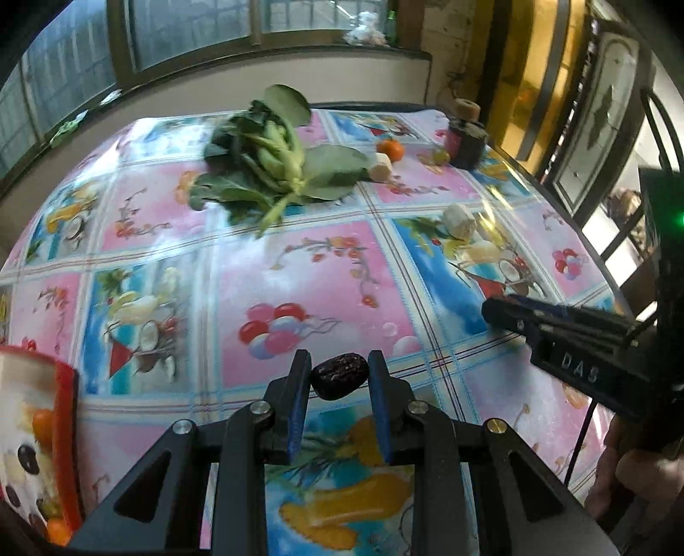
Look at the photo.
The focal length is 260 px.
The actual distance between the spot at pixel (x=250, y=187) and the dark wrinkled date near (x=340, y=375) is close to 7.9 inches.
From the spot at pixel (x=355, y=300) to the spot at pixel (x=255, y=269) it is 2.9 inches.
Ranking the dark wrinkled date near (x=340, y=375) and the spot at pixel (x=255, y=269) by depth, the farther comes out as the spot at pixel (x=255, y=269).
Out of the spot at pixel (x=250, y=187) and the spot at pixel (x=548, y=348), the one further from the camera is the spot at pixel (x=250, y=187).
The camera's distance to the spot at pixel (x=360, y=495) comes out to 4.1 inches.
